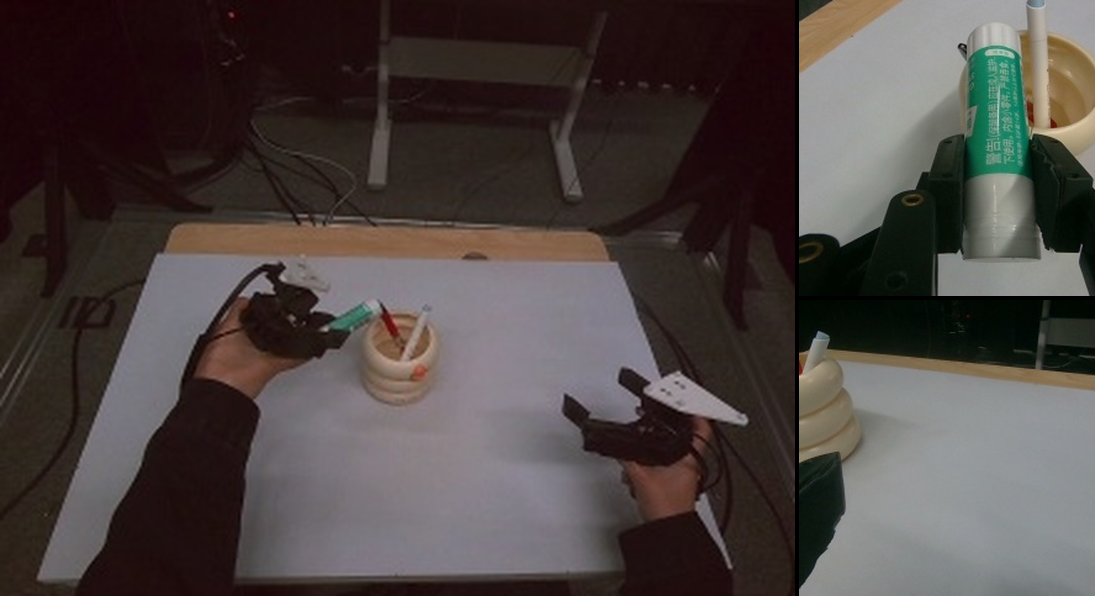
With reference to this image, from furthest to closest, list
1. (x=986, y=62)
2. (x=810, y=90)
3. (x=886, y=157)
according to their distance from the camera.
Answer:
1. (x=810, y=90)
2. (x=886, y=157)
3. (x=986, y=62)

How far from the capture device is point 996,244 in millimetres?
80

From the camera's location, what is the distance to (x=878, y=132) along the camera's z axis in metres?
0.270

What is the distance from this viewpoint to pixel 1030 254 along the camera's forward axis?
0.080m

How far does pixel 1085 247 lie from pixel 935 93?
0.774 ft

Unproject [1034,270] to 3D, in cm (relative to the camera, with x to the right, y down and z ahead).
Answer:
(6.9, 9.8, 20.6)

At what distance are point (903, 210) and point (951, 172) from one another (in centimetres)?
1.9

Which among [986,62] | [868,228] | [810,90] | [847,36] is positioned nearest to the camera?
[986,62]

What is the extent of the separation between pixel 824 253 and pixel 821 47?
353 millimetres

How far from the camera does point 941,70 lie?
297 millimetres

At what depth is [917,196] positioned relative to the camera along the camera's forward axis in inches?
2.93

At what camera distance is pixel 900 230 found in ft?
0.204

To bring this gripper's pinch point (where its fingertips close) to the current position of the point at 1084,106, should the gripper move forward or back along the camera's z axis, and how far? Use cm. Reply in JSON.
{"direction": "forward", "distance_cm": 8.4}

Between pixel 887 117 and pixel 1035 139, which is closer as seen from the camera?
pixel 1035 139

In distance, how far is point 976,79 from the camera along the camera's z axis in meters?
0.117

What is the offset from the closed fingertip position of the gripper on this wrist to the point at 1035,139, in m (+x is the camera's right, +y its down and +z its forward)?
(0.012, -0.010, -0.013)

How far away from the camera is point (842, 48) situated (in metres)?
0.320

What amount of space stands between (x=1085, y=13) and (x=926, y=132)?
0.260 m

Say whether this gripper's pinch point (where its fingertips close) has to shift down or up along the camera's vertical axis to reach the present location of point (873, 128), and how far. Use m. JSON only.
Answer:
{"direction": "up", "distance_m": 0.026}

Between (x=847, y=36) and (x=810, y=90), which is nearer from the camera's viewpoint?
(x=810, y=90)

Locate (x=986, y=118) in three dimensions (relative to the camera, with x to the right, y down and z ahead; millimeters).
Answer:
(15, -11, 99)

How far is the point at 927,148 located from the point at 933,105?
0.049 meters

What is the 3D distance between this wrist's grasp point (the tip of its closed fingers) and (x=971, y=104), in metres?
0.027

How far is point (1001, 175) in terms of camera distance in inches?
3.48

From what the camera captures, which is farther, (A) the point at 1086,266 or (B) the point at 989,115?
(B) the point at 989,115

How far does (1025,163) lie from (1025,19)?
29.6 cm

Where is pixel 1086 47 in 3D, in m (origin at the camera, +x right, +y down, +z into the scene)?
(0.166, -0.119, 0.301)
